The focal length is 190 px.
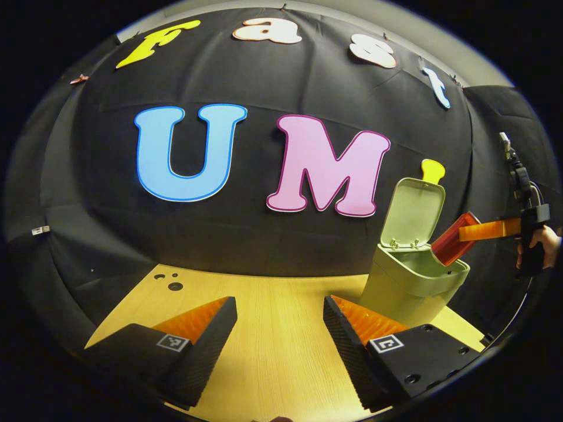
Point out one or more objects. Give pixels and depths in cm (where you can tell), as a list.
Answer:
- garbage bin (407, 287): 26.3 cm
- pop can (451, 240)
- table (267, 363)

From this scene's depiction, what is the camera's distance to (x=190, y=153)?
43.1 centimetres

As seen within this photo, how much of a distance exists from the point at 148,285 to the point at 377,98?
1.039 metres

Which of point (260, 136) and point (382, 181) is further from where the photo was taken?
point (382, 181)

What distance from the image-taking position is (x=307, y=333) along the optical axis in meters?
0.387

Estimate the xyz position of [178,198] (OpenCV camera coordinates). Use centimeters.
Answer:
(-28.4, -4.1, 46.3)

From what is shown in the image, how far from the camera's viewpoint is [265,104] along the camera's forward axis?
42.3cm

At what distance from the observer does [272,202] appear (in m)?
0.510

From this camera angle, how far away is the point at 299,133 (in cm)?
45.7

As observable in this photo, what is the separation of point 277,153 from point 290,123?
0.328 ft

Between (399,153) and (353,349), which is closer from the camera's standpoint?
(353,349)

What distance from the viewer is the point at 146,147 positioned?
15.60 inches

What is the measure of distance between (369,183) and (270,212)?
31.7 cm

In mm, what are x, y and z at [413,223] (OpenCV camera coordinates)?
(352, 33, 409)

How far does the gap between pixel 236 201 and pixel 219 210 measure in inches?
2.20

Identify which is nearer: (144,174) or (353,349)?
(353,349)

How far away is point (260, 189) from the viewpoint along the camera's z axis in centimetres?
49.7

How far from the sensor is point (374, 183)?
0.526 meters
